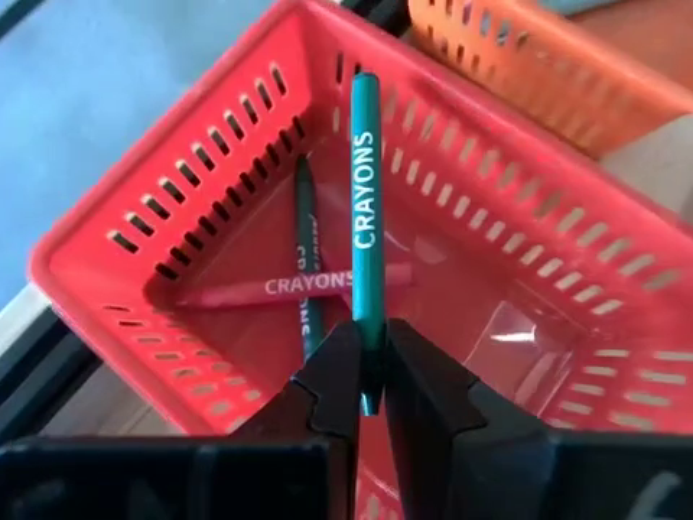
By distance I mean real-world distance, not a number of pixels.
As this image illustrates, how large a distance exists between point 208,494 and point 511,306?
14.7 cm

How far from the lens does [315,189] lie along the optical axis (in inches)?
7.05

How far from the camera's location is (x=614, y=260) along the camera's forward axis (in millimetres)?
134

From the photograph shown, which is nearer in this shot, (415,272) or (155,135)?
(155,135)

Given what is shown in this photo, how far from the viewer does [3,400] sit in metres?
0.15

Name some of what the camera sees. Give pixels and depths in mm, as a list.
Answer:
- teal crayon (364, 215): 106 mm
- red bin (155, 204): 142 mm

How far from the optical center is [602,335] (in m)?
0.16

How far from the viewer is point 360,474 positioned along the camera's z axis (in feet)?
0.50

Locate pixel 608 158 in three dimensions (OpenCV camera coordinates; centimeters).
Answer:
(10.1, -3.9, 18.3)

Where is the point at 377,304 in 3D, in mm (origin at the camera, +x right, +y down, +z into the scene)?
(7, 10, 102)

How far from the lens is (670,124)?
18.5 centimetres

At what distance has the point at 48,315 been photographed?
157 millimetres

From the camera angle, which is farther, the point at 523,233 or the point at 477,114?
the point at 523,233

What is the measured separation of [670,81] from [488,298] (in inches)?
3.21

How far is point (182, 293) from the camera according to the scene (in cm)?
17.0

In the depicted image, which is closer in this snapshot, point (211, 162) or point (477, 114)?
point (477, 114)

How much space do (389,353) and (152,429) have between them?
11.3 centimetres

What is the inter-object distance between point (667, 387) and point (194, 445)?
0.414 feet
